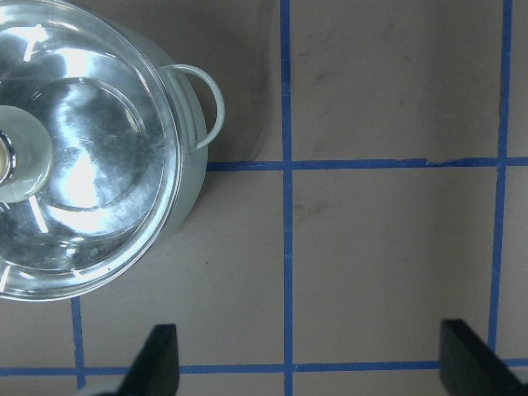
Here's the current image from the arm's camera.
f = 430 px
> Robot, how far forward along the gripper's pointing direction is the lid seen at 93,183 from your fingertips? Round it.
Approx. 24 cm.
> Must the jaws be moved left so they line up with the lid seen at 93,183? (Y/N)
Y
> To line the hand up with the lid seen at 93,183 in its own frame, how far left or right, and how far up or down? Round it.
18 cm left and 3 cm up.
